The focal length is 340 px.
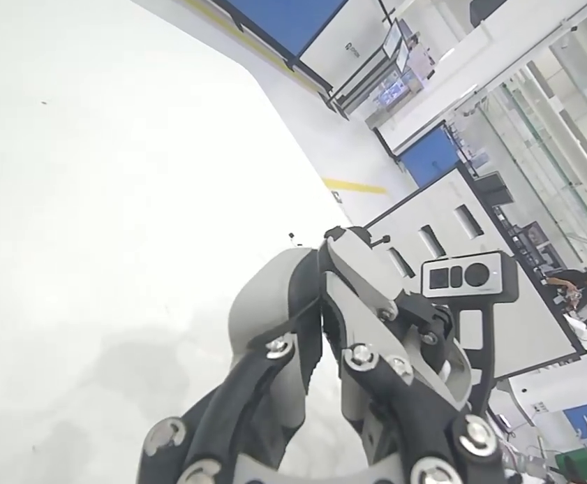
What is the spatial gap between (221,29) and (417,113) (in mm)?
2345

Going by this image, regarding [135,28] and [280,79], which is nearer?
[135,28]

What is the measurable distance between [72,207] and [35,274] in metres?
0.058

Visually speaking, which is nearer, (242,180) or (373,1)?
(242,180)

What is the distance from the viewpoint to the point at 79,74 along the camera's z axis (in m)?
0.306

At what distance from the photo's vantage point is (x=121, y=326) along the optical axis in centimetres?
20.3

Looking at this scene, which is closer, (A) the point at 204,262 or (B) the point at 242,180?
(A) the point at 204,262

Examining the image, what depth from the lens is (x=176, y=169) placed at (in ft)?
1.086

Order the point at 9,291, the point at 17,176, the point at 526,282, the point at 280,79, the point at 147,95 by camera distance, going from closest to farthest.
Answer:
the point at 9,291 < the point at 17,176 < the point at 147,95 < the point at 526,282 < the point at 280,79

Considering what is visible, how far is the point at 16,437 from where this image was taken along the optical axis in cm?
14.2

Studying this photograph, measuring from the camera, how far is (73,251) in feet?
0.695

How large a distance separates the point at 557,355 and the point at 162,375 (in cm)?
106.7

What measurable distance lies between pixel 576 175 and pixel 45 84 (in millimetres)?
5807

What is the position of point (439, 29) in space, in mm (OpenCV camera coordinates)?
(2087, -2998, 4580)

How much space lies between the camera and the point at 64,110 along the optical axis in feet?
0.890

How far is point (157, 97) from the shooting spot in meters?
0.373

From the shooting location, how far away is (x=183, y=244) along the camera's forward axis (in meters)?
0.280

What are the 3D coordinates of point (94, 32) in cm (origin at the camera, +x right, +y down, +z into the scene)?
(-19.7, -20.7, 35.3)

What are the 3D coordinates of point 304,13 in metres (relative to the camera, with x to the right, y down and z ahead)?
(0.100, -1.746, 2.596)

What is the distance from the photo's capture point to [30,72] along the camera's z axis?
0.268 meters

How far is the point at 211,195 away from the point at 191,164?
3.9 cm

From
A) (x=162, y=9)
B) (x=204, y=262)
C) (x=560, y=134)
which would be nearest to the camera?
(x=204, y=262)

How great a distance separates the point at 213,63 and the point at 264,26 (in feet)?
7.949
